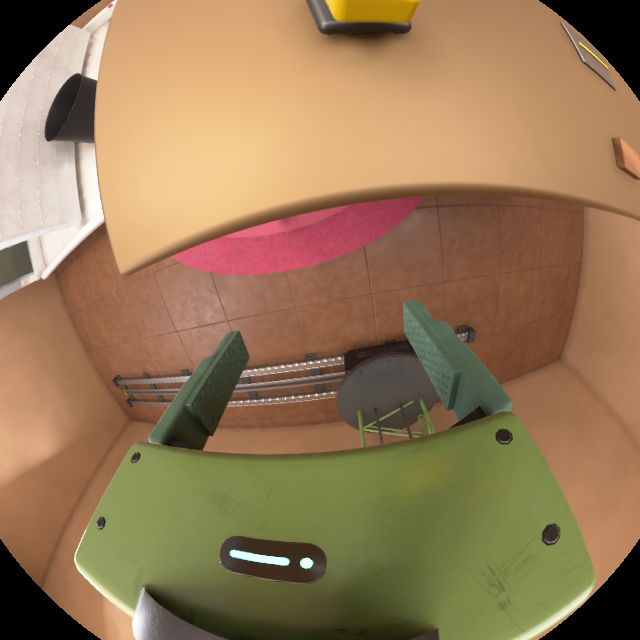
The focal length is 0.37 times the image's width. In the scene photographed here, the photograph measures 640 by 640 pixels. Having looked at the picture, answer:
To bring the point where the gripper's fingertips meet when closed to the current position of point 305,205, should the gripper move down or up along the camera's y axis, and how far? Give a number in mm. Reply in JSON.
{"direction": "up", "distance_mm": 93}

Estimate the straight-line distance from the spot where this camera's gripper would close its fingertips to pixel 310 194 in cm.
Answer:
10.0

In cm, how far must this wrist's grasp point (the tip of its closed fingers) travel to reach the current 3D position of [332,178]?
11.0

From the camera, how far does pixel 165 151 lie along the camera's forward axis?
0.436ft

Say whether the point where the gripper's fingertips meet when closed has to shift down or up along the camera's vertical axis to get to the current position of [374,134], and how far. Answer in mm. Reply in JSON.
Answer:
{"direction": "up", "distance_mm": 144}

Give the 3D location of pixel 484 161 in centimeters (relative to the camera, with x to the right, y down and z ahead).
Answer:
(13.8, -13.3, 12.9)

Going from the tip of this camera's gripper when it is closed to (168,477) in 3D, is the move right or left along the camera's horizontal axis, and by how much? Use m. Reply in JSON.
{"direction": "left", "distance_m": 0.038}

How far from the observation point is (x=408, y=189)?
0.149m

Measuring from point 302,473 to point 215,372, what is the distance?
86 millimetres

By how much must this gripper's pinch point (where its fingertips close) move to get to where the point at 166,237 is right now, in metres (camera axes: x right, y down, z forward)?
(-0.137, -0.081, 0.021)

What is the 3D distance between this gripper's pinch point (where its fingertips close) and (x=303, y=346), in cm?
103.6

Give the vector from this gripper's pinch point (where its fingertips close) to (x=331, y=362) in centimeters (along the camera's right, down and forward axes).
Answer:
(5.7, 20.6, 101.4)

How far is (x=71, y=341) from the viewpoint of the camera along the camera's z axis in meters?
1.165

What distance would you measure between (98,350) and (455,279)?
8.293 feet

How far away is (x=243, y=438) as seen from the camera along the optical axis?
55.25 inches

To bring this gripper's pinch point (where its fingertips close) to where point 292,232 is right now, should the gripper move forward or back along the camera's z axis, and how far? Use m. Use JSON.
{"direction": "forward", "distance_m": 0.781}

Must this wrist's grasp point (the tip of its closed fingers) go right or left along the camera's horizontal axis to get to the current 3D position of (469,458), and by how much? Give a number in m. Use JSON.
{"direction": "right", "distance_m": 0.028}

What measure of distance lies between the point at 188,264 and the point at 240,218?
40.49 inches

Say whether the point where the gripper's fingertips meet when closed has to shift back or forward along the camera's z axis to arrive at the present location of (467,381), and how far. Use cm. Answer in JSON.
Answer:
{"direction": "back", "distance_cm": 7.8}

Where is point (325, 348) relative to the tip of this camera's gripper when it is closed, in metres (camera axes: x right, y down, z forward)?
(0.027, 0.136, 1.026)
